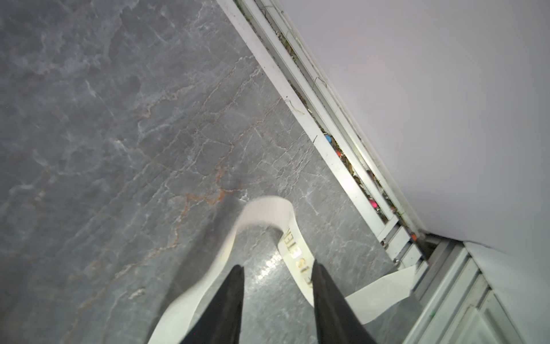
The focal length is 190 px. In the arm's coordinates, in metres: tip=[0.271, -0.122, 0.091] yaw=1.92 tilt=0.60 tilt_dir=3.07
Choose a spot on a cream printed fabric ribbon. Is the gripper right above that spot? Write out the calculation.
Cream printed fabric ribbon: pixel (270, 210)
Where the gripper would land: (251, 233)
Error right in the picture ≈ 0.016 m
Error up in the picture ≈ 0.019 m
Picture right, in the arm's axes = (cos(yaw), sin(yaw)) = (cos(1.92), sin(1.92)) = (-0.342, 0.940)
Picture up, in the arm's axes = (-sin(yaw), cos(yaw)) = (-0.940, -0.342)
Move = error right × picture right + error up × picture up = 0.016 × (-0.342, 0.940) + 0.019 × (-0.940, -0.342) = (-0.023, 0.009) m
Target = tip + move = (0.271, -0.122) + (-0.023, 0.009) = (0.248, -0.113) m
Distance to move = √((-0.023)² + 0.009²) = 0.025 m
Lined up (within 0.02 m)? 0.025 ≥ 0.02, so no
